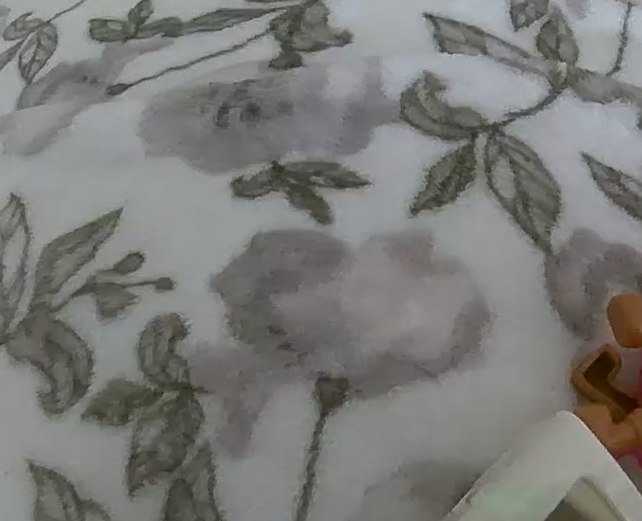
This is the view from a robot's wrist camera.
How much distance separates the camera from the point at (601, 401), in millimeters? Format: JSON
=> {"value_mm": 110}
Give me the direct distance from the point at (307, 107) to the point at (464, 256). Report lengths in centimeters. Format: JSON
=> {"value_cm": 6.8}
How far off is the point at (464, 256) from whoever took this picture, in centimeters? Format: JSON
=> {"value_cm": 13.7}
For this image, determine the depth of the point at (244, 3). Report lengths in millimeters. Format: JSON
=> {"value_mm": 199}
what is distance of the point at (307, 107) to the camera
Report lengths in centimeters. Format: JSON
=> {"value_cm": 16.4}
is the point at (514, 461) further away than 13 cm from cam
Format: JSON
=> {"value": false}
